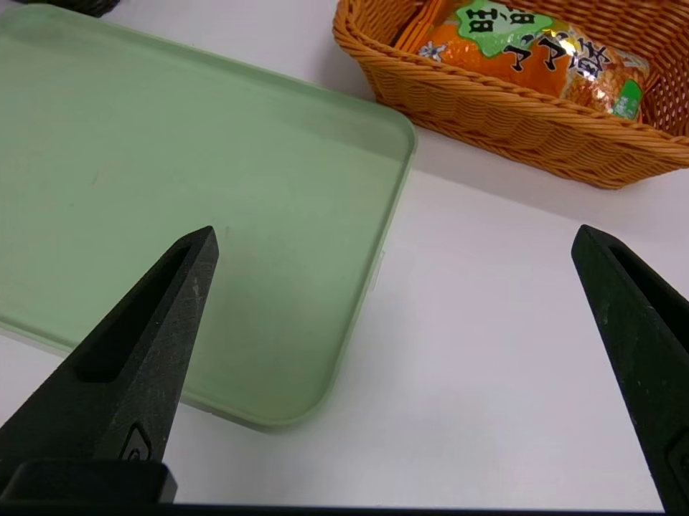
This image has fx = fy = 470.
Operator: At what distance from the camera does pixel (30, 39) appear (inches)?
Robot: approximately 16.4 inches
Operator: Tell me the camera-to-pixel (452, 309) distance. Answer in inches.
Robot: approximately 12.8 inches
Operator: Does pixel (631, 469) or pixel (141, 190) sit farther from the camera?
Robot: pixel (141, 190)
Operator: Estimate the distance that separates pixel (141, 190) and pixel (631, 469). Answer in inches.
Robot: approximately 15.1 inches
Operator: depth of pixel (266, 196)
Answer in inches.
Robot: approximately 14.1 inches
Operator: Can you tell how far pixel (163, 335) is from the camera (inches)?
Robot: approximately 3.4 inches
